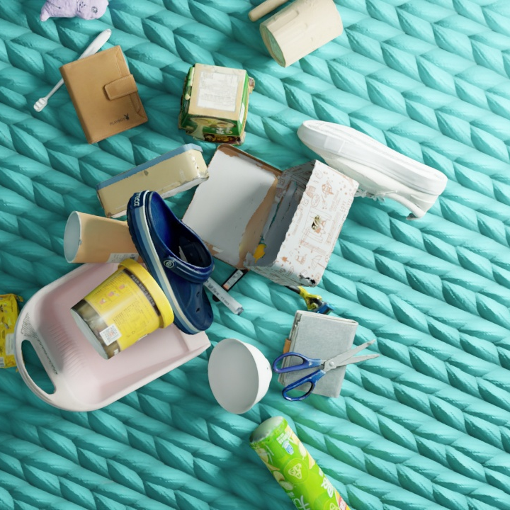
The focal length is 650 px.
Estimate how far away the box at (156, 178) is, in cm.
101.2
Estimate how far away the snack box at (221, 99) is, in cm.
101.8
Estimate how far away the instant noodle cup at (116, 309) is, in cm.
95.8
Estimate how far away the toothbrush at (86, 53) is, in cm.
106.4
